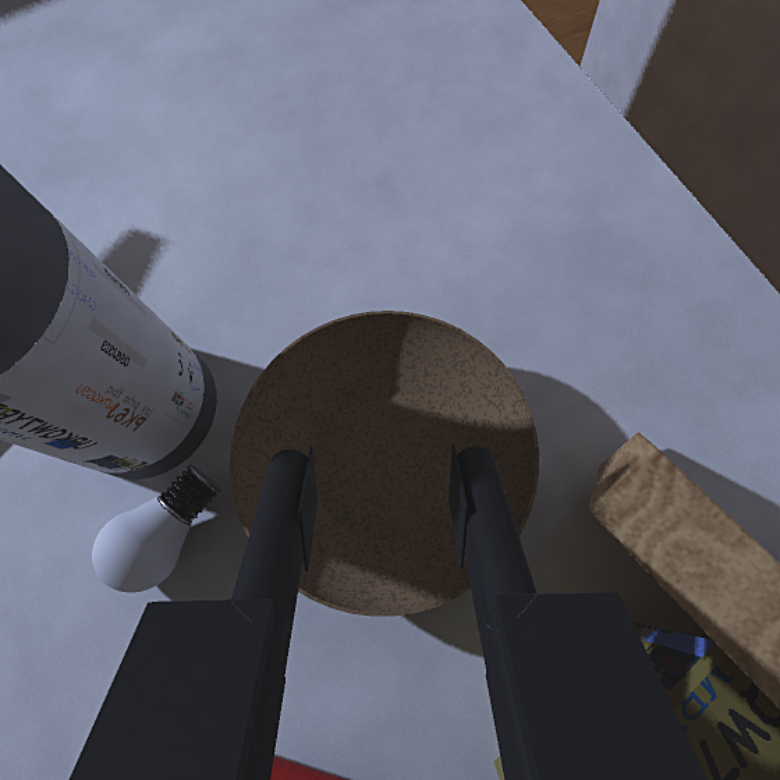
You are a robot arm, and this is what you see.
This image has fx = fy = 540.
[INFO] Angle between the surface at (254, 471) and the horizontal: 50°
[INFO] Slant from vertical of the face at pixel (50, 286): 0°
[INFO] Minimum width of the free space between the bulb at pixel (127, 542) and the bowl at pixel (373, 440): 0.5 in
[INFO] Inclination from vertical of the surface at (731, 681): 90°
